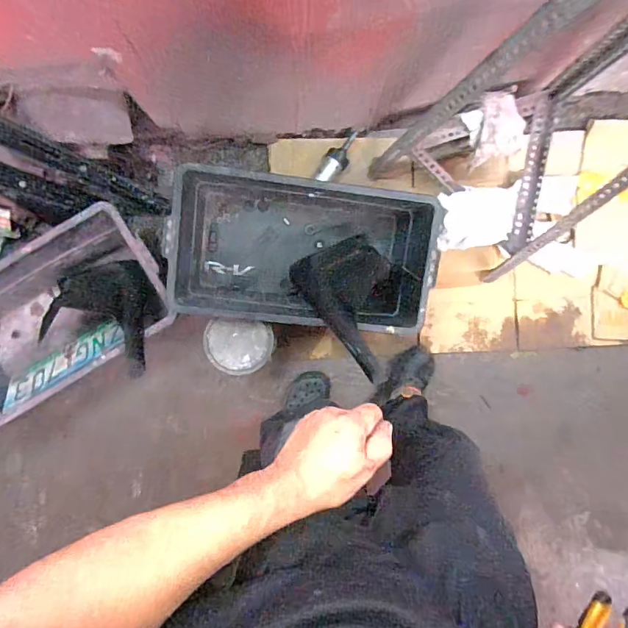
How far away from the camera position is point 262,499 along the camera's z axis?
357 mm

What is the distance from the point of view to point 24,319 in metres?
1.222

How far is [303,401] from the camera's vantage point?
119.6 centimetres

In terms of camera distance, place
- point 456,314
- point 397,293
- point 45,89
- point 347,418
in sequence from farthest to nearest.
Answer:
1. point 456,314
2. point 397,293
3. point 45,89
4. point 347,418

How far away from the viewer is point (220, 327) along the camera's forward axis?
1070 millimetres

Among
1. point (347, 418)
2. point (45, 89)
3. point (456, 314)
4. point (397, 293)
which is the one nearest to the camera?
point (347, 418)

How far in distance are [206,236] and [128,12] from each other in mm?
508

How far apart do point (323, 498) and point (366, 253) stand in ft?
2.839

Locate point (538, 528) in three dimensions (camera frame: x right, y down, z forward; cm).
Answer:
(66.1, 63.1, 127.5)

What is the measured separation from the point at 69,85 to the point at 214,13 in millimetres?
371

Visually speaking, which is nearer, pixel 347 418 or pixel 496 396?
pixel 347 418

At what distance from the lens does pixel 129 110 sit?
1.061 meters

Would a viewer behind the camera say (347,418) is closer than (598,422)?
Yes

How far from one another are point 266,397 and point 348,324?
0.359 metres

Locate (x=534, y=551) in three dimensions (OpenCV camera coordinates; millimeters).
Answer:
(646, 695, 1265)

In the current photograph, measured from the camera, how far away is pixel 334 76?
3.690 feet

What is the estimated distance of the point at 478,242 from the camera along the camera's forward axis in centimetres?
106.1

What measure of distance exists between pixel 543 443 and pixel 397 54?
1.152 meters

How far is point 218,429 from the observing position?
1.311 m

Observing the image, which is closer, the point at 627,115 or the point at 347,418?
the point at 347,418

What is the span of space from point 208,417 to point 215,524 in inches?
39.80

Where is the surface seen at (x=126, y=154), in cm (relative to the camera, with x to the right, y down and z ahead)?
(-47.8, -40.5, 110.3)

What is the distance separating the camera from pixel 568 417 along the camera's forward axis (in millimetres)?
1320
